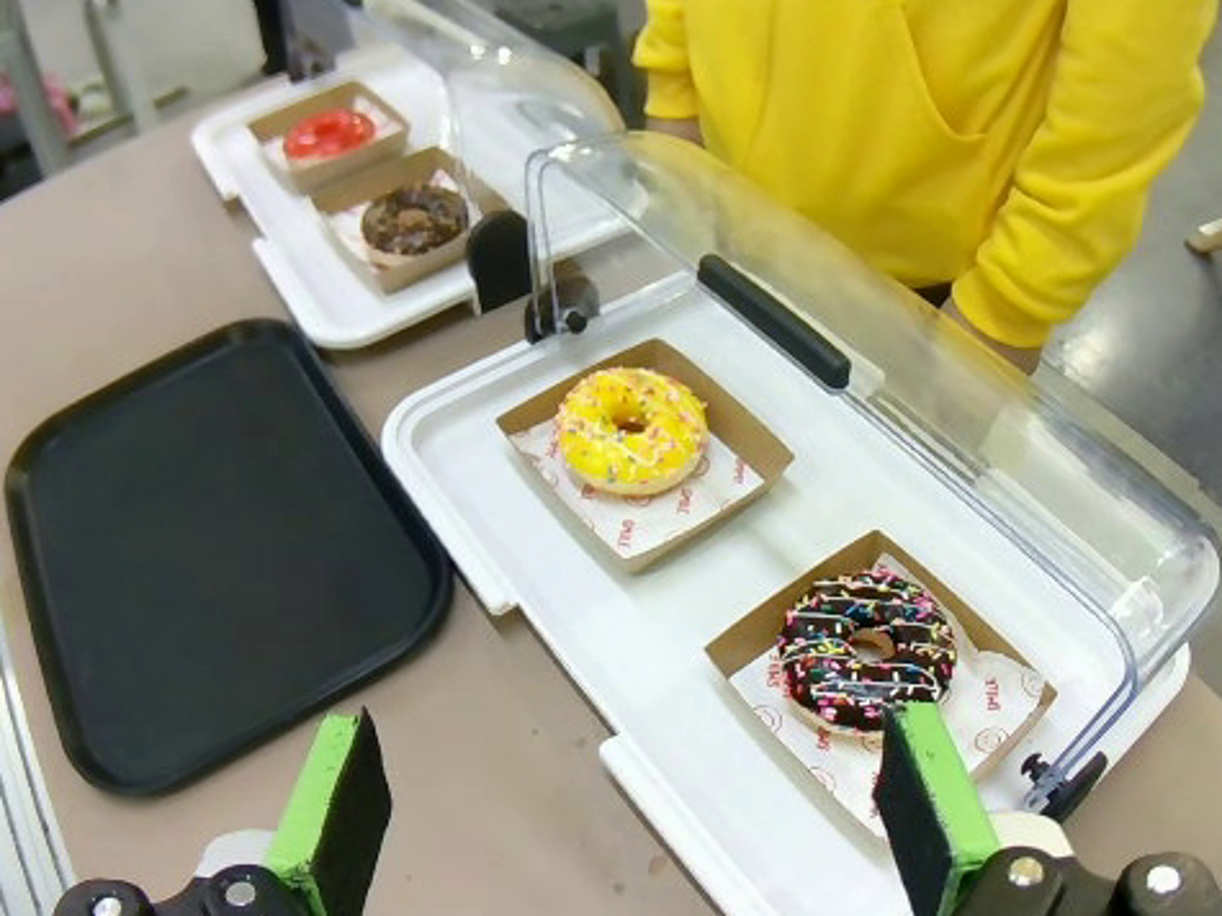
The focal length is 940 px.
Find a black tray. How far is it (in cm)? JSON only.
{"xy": [230, 559], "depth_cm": 57.4}
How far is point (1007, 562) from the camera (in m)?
0.535
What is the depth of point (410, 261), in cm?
72.8
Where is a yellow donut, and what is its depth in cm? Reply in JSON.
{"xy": [629, 423], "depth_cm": 60.1}
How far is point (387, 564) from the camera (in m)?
0.575
